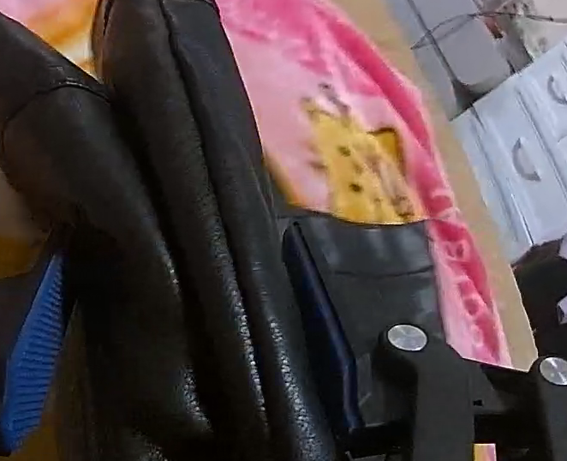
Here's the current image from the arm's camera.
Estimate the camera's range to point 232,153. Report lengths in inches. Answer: roughly 4.1 in
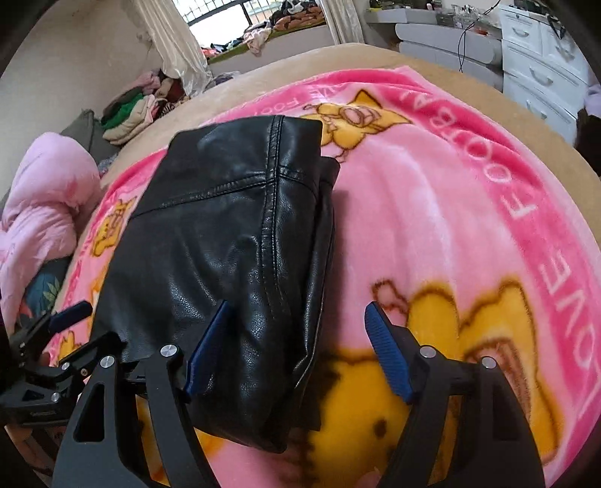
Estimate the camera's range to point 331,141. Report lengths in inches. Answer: roughly 11.4 in
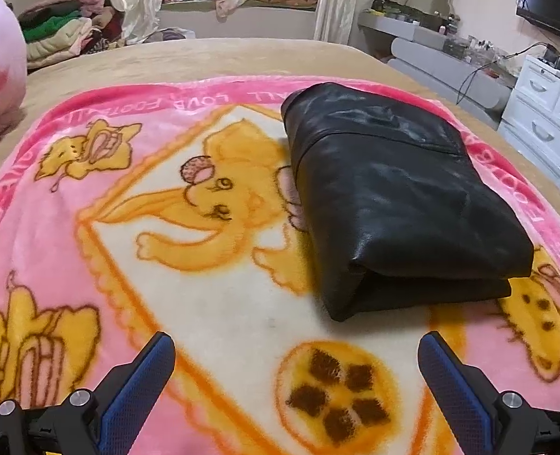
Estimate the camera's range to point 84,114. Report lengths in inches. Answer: roughly 20.3 in
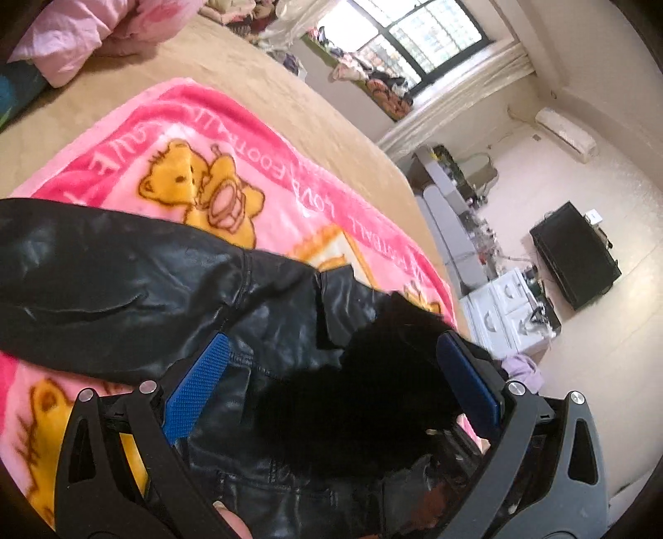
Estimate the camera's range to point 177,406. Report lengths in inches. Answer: roughly 2.4 in
